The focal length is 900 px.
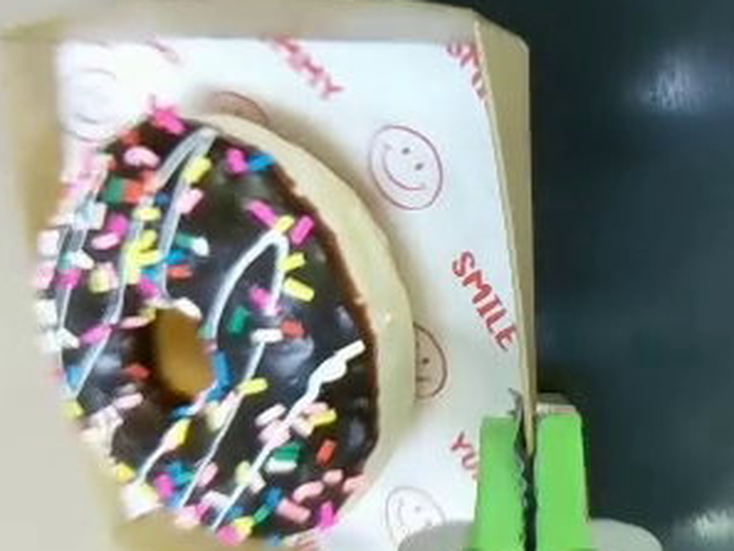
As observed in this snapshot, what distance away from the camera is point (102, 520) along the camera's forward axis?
46.5 centimetres

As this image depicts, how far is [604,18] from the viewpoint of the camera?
320 millimetres

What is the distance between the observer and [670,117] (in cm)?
32.5

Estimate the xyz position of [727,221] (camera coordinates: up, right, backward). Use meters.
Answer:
(0.021, 0.141, -0.332)

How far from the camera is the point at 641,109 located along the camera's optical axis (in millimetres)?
327

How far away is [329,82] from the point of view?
0.553ft

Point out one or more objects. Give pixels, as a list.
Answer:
- cardboard box [468, 124]

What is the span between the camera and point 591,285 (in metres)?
0.354

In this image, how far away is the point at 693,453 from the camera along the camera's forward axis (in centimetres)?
36.8

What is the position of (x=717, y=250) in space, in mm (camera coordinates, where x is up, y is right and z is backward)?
(9, 138, -337)

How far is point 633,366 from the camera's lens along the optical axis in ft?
1.185

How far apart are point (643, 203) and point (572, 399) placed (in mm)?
90
